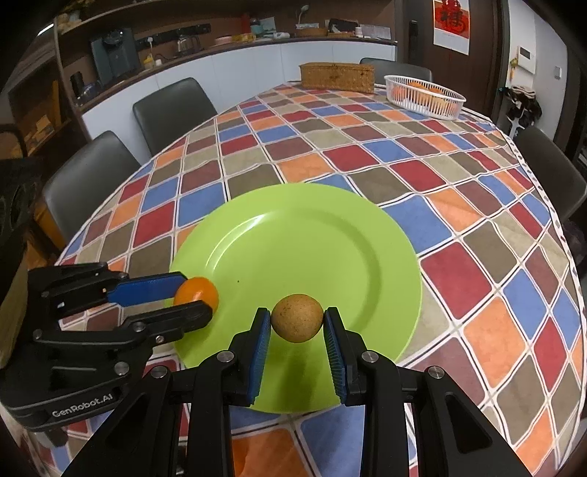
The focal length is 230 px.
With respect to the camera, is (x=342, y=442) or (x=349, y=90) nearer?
(x=342, y=442)

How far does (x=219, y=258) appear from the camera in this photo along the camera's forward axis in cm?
20.8

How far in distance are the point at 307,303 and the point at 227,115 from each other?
612 mm

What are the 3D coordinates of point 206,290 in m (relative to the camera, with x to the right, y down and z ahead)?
(-0.060, 0.025, 0.140)

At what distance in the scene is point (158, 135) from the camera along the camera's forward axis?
2.371ft

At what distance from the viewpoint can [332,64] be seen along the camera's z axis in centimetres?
54.7

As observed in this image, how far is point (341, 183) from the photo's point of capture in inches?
10.70

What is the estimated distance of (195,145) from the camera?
413 millimetres

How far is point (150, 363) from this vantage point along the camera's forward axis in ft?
0.502

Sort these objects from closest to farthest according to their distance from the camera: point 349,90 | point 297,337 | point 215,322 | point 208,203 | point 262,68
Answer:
point 297,337 < point 215,322 < point 208,203 < point 349,90 < point 262,68

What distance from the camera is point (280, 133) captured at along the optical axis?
1.287ft

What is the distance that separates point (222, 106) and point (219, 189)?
1136mm

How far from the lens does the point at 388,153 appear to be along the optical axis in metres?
0.317

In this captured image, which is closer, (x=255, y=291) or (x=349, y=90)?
(x=255, y=291)

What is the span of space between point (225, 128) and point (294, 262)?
1.396 feet

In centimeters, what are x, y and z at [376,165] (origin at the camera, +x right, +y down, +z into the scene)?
(11.6, -12.6, 29.7)

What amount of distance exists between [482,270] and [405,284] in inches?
4.33

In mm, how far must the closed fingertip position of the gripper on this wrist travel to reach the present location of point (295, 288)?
57

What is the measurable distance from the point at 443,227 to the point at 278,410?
0.786 ft

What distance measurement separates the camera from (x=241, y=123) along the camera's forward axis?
0.460 m

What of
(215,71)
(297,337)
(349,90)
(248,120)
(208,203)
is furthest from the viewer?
(215,71)

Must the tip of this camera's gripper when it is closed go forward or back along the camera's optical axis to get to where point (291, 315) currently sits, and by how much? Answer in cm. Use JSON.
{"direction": "back", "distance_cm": 1.8}

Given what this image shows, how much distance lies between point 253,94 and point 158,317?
160.9cm

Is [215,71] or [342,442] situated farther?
[215,71]

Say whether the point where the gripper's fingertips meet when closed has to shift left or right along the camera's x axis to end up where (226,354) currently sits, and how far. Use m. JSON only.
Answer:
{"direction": "left", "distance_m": 0.028}

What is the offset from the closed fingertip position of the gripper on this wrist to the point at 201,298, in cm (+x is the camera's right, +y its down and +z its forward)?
(-6.3, -0.7, 0.7)

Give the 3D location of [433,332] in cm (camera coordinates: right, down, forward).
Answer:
(11.1, 6.5, 15.2)
